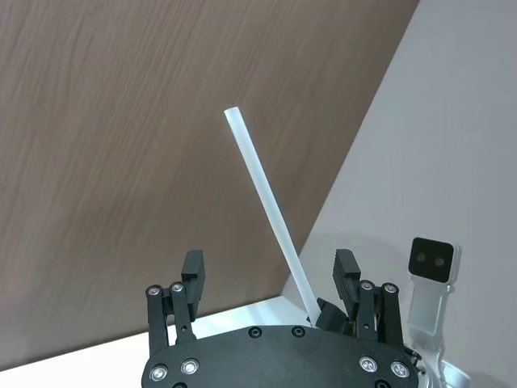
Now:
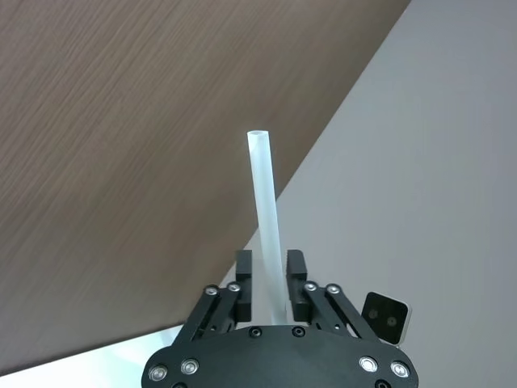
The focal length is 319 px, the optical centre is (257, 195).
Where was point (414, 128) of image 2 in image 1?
[473, 68]
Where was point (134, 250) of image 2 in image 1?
[207, 234]
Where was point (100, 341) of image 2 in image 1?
[197, 315]
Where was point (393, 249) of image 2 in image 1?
[468, 200]
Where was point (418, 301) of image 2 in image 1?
[505, 251]
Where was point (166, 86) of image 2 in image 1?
[201, 91]
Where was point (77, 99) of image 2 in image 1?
[134, 119]
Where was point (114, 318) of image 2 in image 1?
[204, 295]
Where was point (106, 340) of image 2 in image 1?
[202, 314]
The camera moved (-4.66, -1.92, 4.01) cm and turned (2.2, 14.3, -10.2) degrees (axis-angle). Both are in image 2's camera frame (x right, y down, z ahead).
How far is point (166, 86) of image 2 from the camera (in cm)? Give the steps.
Match in image 1: (201, 91)
Lens distortion: small
Corrected for the turn = (201, 91) rotated by (-2.2, -14.3, 10.2) degrees = (135, 81)
Shift in x = 135 - 166 = -31 px
Pixels from centre = 135 - 257 = -122 px
Depth = (focal length · move right - pixels from centre · move ahead) / shift = (319 · (-4.66) - (-122) · 4.01) / (-31) = (-1486.54 - (-489.22)) / (-31) = -997.32 / (-31) = 32.2 cm
